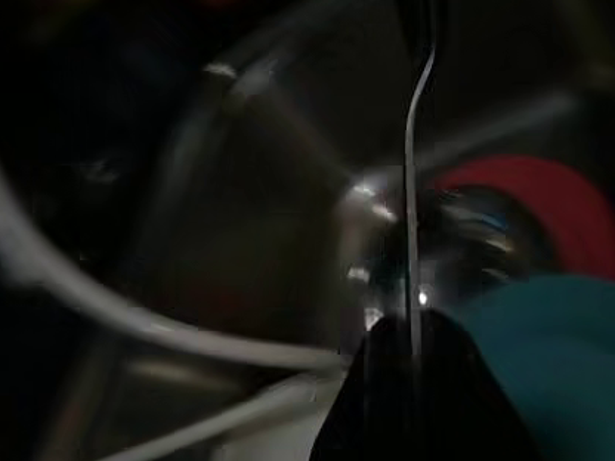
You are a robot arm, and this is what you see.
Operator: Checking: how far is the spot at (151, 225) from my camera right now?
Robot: ~0.449 m
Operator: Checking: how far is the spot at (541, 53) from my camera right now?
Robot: ~0.480 m
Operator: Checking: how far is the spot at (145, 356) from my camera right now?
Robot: ~0.390 m
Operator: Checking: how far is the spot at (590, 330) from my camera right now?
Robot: ~0.275 m
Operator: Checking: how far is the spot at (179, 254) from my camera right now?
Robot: ~0.446 m
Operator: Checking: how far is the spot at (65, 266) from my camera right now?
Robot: ~0.293 m
